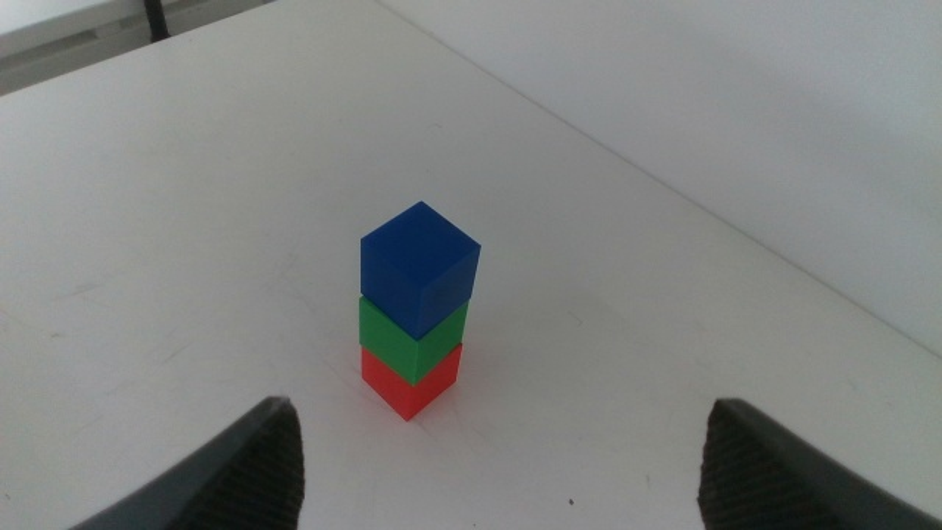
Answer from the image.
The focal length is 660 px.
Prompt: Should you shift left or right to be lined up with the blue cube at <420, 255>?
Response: Left

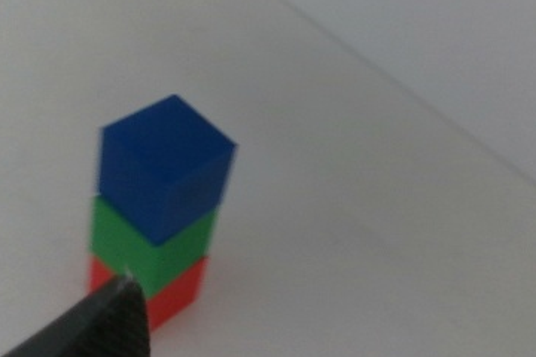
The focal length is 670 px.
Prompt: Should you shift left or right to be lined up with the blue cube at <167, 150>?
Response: Left

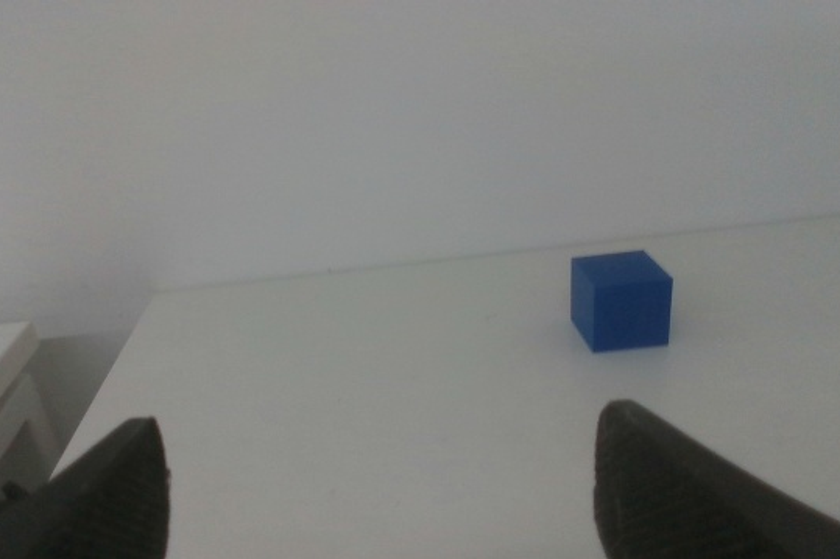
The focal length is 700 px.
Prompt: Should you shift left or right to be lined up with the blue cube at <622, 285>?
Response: Right

